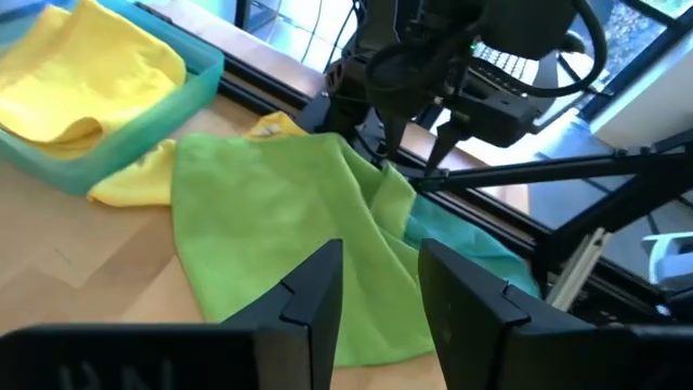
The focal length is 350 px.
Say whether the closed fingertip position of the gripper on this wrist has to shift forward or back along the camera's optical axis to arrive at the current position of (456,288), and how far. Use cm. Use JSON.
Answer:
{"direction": "back", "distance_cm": 3.2}

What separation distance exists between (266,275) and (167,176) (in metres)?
0.158

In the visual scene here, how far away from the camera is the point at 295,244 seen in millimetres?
395

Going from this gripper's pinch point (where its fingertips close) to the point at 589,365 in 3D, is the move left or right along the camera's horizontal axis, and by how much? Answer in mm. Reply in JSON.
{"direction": "right", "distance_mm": 18}

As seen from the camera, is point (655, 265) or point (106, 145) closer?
point (106, 145)

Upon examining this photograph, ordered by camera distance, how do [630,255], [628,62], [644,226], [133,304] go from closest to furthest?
[133,304], [630,255], [644,226], [628,62]

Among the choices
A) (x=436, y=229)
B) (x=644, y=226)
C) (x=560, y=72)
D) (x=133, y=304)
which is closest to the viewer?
(x=133, y=304)

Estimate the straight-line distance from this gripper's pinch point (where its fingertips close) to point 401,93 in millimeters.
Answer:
197

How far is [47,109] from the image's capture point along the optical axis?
1.157ft

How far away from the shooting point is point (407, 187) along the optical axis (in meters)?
0.439

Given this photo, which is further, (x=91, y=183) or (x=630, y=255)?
(x=630, y=255)

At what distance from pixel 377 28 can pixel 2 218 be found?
1.367ft

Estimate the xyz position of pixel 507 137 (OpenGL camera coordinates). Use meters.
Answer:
(0.133, 0.052, -0.295)

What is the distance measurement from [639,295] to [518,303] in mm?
636

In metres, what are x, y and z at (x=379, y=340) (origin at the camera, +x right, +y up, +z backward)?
(0.031, -0.149, -0.365)

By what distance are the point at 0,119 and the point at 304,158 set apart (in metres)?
0.298

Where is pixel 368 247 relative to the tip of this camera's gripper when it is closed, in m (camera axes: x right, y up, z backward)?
(0.012, -0.037, -0.291)

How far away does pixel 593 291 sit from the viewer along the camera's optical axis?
521 mm

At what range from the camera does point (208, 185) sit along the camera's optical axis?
1.289ft

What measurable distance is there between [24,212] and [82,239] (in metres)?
0.060

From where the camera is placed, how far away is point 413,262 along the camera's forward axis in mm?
402

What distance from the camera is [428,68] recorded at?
27.4 cm

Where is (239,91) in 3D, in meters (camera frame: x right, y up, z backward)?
(-0.160, 0.156, -0.510)

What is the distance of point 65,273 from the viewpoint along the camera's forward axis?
1.029 ft

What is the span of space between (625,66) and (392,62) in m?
3.113

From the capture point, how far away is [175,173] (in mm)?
386

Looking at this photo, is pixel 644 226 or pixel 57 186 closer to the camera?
pixel 57 186
